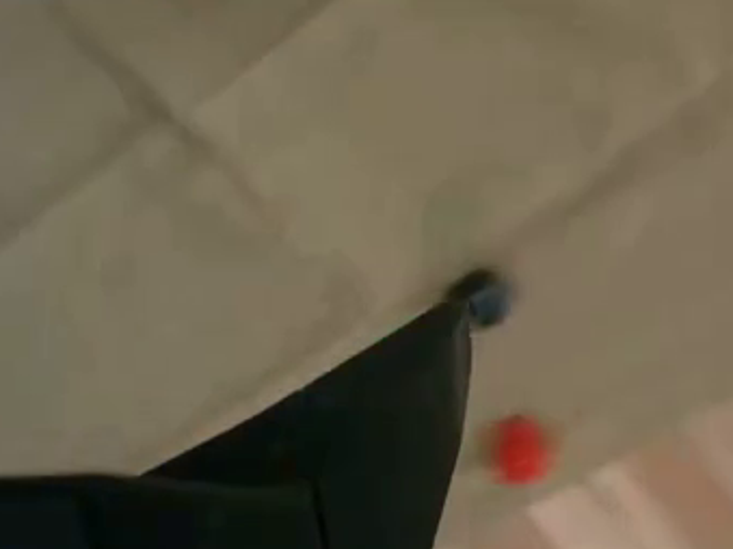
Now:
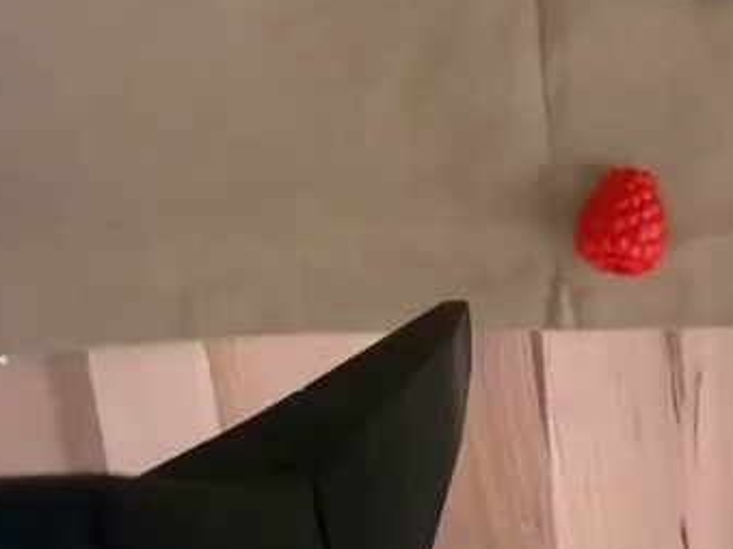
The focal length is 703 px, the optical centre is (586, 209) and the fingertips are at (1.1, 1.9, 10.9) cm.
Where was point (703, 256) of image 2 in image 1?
[575, 439]
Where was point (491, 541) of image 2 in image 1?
out of view
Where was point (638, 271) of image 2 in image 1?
[542, 474]
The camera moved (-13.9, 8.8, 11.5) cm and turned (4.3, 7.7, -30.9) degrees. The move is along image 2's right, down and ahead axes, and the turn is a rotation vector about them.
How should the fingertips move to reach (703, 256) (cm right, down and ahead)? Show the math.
In image 1: (575, 439)
Lens distortion: small
Without the rotation = (575, 439) rotated by (-4.3, -7.7, 30.9) degrees = (345, 436)
Disparity in x = 345 - 703 = -358 px
Pixels from centre = 345 - 586 = -241 px
Depth = (focal length × move right - pixels from centre × move ahead) / disparity = (703 × (-13.9) - (-241) × 11.5) / (-358) = (-9771.7 - (-2771.5)) / (-358) = -7000.2 / (-358) = 19.6 cm
Right of the camera = (x - centre x) × depth / focal length = (703 - 586) × 19.6 / 703 = 3.3 cm
Down from the camera = (y - centre y) × depth / focal length = (256 - 209) × 19.6 / 703 = 1.3 cm
Offset = (right, down, depth) - fingertips = (3.3, 1.3, 19.6) - (1.1, 1.9, 10.9) = (2.2, -0.6, 8.7) cm
Is that point where the fingertips would close? no
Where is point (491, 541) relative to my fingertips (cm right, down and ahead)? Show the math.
In image 1: out of view, so can't triangulate
Depth ≈ 21.0 cm
Right of the camera = (x - centre x) × depth / focal length = (491 - 586) × 21.0 / 703 = -2.8 cm
Down from the camera = (y - centre y) × depth / focal length = (541 - 209) × 21.0 / 703 = 9.9 cm
Offset = (right, down, depth) - fingertips = (-2.8, 9.9, 21.0) - (1.1, 1.9, 10.9) = (-3.9, 8.0, 10.1) cm
Is that point where the fingertips would close? no
